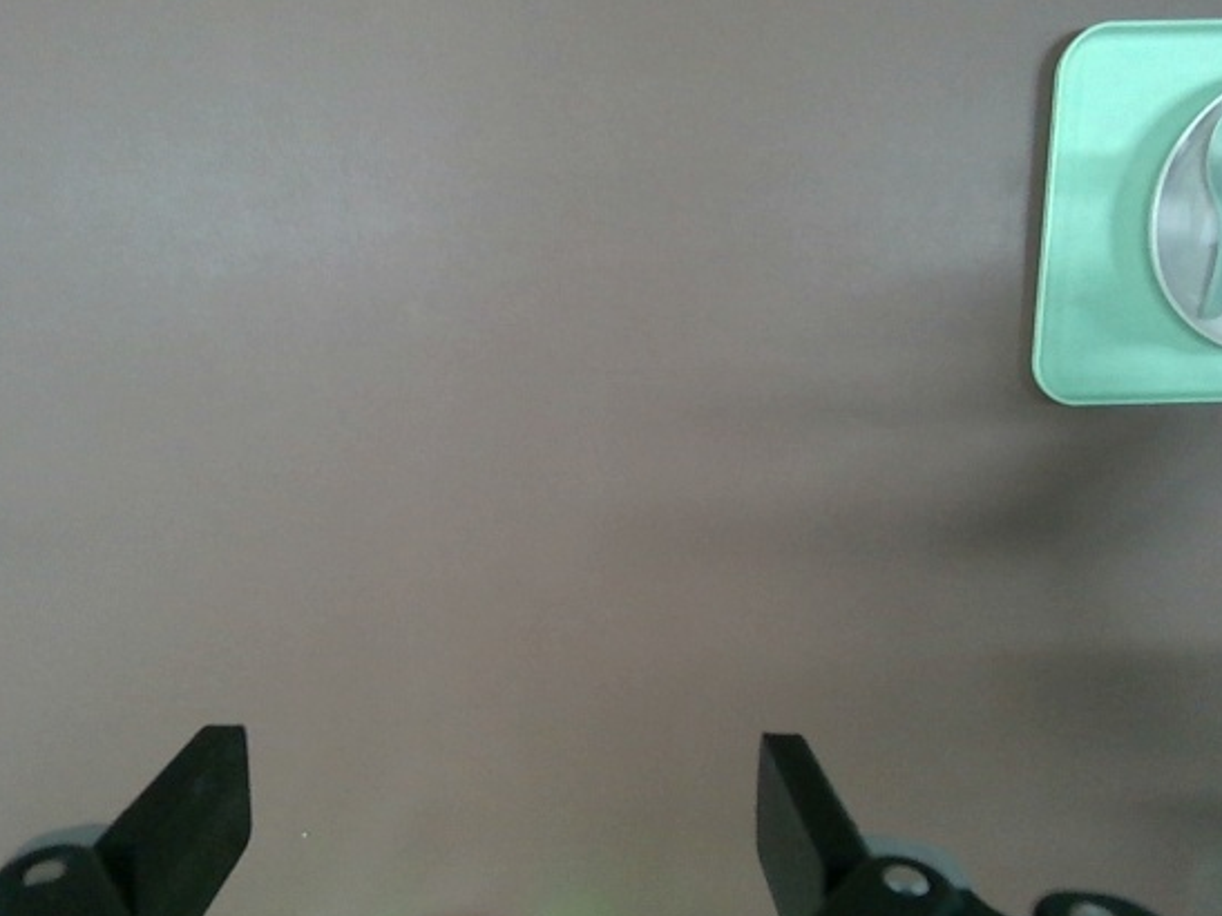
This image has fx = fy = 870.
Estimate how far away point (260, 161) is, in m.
0.602
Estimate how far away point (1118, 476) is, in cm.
65.7
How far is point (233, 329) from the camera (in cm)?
62.3
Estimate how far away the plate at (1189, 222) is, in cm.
59.4
